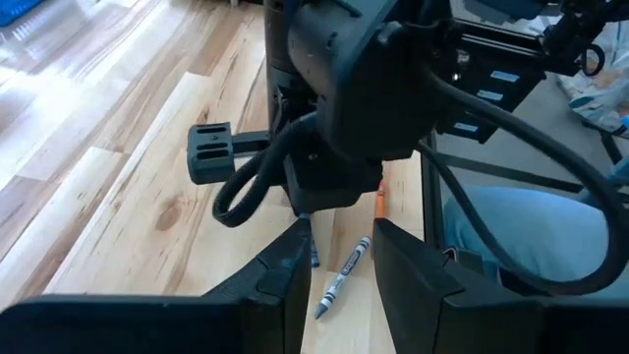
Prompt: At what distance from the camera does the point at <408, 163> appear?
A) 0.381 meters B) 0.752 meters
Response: A

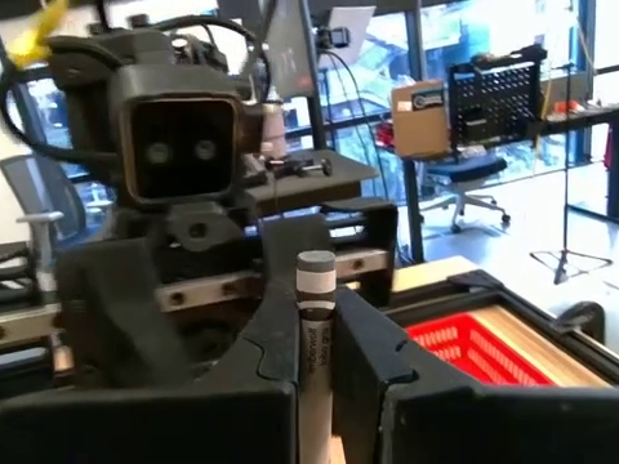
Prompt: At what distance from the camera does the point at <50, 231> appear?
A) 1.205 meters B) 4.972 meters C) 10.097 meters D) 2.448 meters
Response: D

